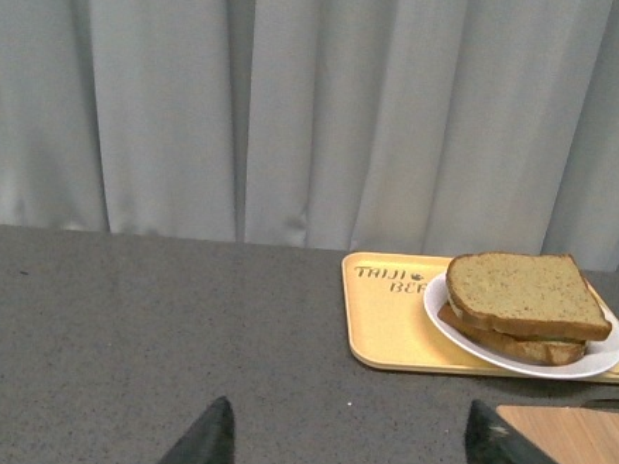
would the slice near <522, 296> be more than 27 cm across
A. No
B. Yes
A
I'd like the distance from the camera to the slice near <522, 296>.
A. 55.0 cm
B. 104.8 cm
C. 28.9 cm
A
